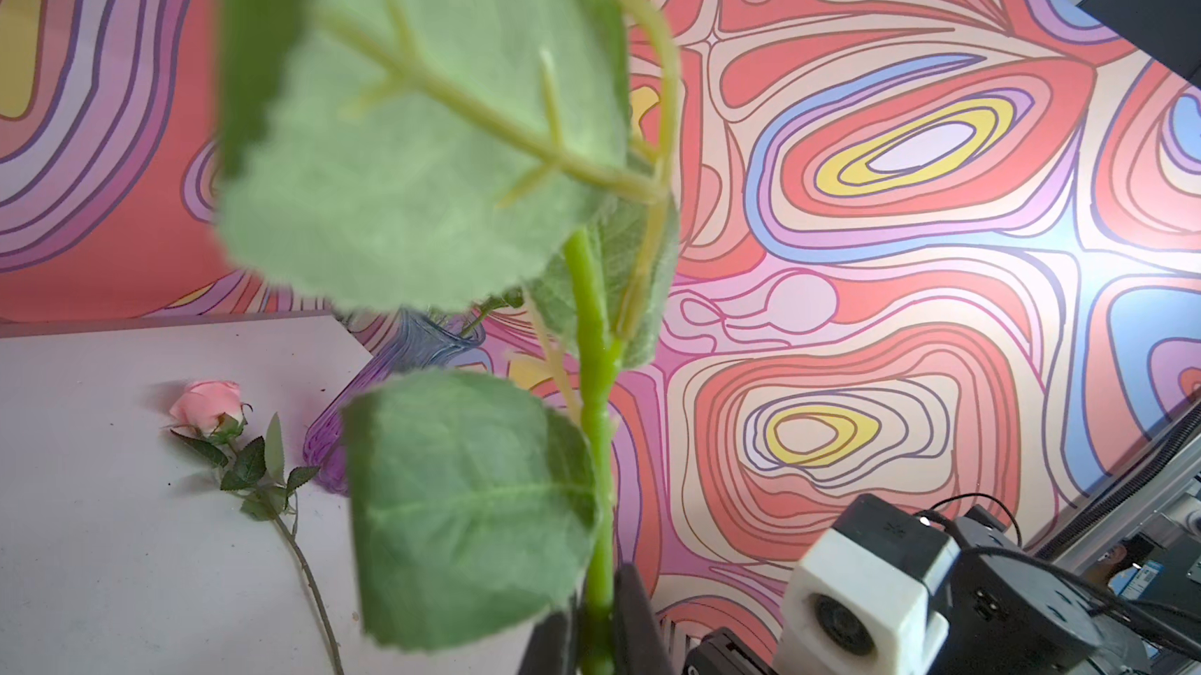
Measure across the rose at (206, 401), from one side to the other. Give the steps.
Physical size ≈ 5.0 cm
Edges: (206, 381), (206, 435)
Apparent size = 435 - 381 = 54 px
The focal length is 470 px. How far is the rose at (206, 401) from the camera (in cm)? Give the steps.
Depth = focal length × physical size / apparent size = 470 × 5.0 / 54 = 43.5 cm
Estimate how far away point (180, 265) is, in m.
0.553
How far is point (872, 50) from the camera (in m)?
0.631
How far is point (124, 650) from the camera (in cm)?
31.2
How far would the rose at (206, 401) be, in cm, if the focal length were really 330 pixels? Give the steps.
Depth = focal length × physical size / apparent size = 330 × 5.0 / 54 = 30.6 cm
